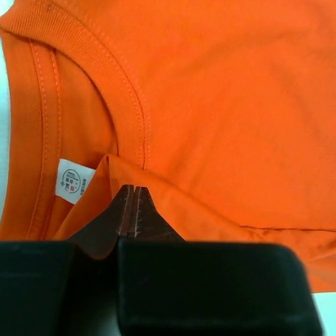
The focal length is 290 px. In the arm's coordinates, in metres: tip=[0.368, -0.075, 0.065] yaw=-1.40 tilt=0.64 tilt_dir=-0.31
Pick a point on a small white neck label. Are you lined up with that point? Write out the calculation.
Small white neck label: pixel (72, 181)
Going straight down, the gripper lands at: (118, 169)
Gap right in the image ≈ -0.028 m
Gap up in the image ≈ -0.009 m
Image right, in the arm's axes = (cos(yaw), sin(yaw)) = (cos(-1.40), sin(-1.40)) = (0.170, -0.985)
Image up, in the arm's axes = (-sin(yaw), cos(yaw)) = (0.985, 0.170)
Move = gap right × image right + gap up × image up = -0.028 × (0.170, -0.985) + (-0.009) × (0.985, 0.170) = (-0.014, 0.026) m
Target = tip + move = (0.368, -0.075) + (-0.014, 0.026) = (0.354, -0.049) m
Length of the move = √((-0.014)² + 0.026²) = 0.030 m
Lined up (within 0.02 m)? 0.030 ≥ 0.02, so no
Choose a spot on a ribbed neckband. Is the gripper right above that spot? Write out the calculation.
Ribbed neckband: pixel (99, 68)
Going straight down, the gripper lands at: (118, 169)
Gap right in the image ≈ -0.007 m
Gap up in the image ≈ 0.059 m
Image right, in the arm's axes = (cos(yaw), sin(yaw)) = (cos(-1.40), sin(-1.40)) = (0.170, -0.985)
Image up, in the arm's axes = (-sin(yaw), cos(yaw)) = (0.985, 0.170)
Move = gap right × image right + gap up × image up = -0.007 × (0.170, -0.985) + 0.059 × (0.985, 0.170) = (0.057, 0.017) m
Target = tip + move = (0.368, -0.075) + (0.057, 0.017) = (0.425, -0.058) m
Length of the move = √(0.057² + 0.017²) = 0.059 m
Lined up (within 0.02 m)? 0.059 ≥ 0.02, so no
